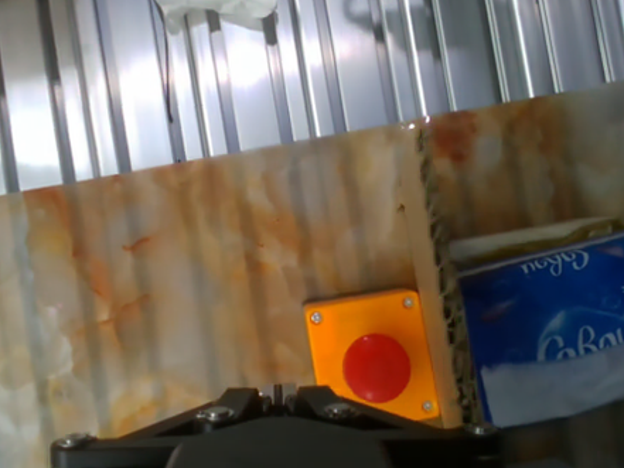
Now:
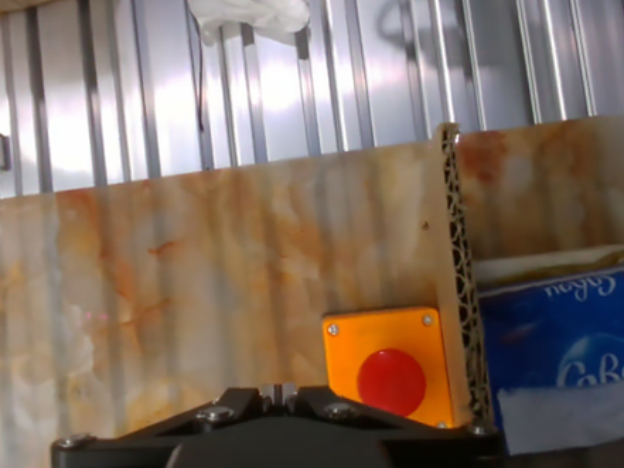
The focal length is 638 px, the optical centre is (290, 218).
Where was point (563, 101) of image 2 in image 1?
[530, 77]
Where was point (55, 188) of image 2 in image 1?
[22, 188]
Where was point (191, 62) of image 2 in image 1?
[157, 51]
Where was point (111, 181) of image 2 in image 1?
[79, 178]
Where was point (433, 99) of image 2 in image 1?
[403, 81]
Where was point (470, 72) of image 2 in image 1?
[438, 52]
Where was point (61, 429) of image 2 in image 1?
[44, 432]
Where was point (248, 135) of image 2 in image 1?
[219, 123]
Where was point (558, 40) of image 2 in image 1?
[523, 16]
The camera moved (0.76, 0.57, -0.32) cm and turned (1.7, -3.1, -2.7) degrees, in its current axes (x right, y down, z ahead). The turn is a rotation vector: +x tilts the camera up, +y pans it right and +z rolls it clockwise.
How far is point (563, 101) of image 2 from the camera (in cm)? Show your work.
Same point in image 1: (530, 77)
Lens distortion: small
Corrected for the turn = (530, 77) rotated by (-1.7, 3.1, 2.7) degrees = (575, 106)
Disparity in x = 575 − 563 = 12 px
Pixels from centre = 575 − 290 = 285 px
Depth = (focal length × move right − pixels from centre × move ahead) / disparity = (638 × 0.76 − 285 × (-0.32)) / 12 = (484.88 − (-91.2)) / 12 = 576.08 / 12 = 48.0 cm
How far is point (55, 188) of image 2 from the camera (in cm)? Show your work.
Same point in image 1: (22, 188)
Lens distortion: small
Corrected for the turn = (22, 188) rotated by (-1.7, 3.1, 2.7) degrees = (63, 196)
Disparity in x = 63 − 55 = 8 px, too small to triangulate
Depth ≈ 47.3 cm
